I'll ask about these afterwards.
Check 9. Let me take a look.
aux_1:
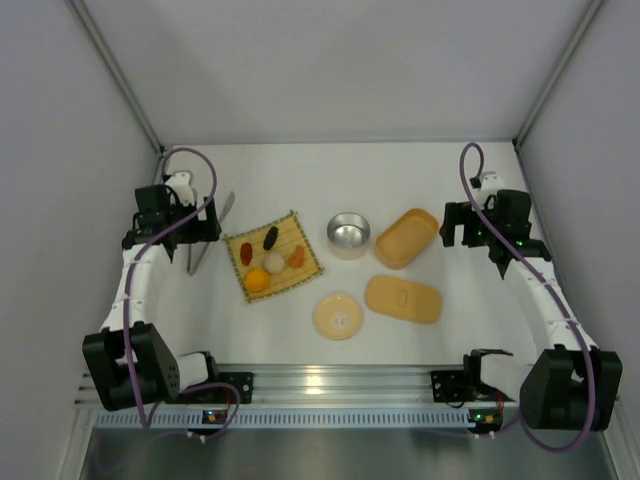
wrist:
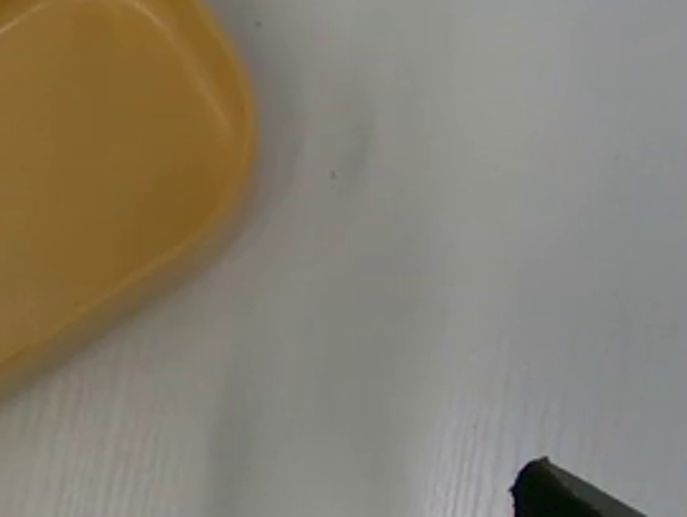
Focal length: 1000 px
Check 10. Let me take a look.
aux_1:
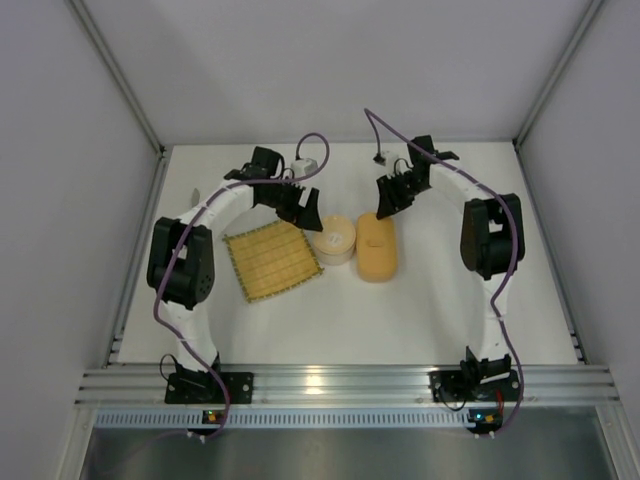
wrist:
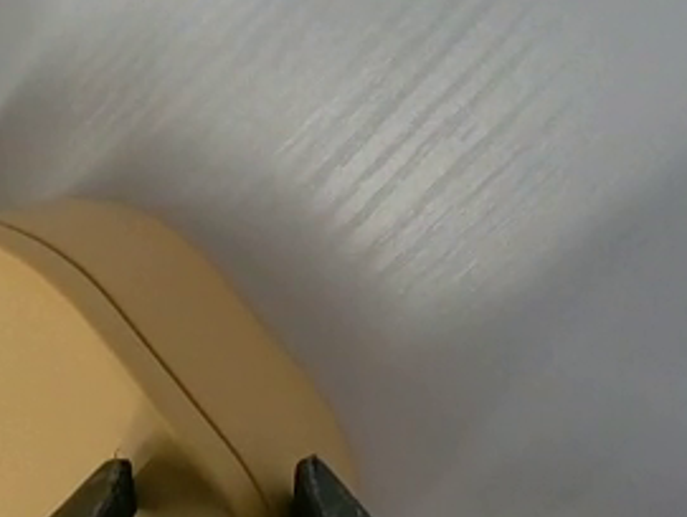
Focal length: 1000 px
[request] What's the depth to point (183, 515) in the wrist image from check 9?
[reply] 278 mm.
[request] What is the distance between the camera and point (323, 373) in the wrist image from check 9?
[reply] Point (323, 373) in the wrist image from check 9 sits about 285 mm away.
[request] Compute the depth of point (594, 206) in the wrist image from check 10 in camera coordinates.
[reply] 163 mm.
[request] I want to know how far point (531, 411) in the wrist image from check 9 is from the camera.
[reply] Depth: 285 mm.
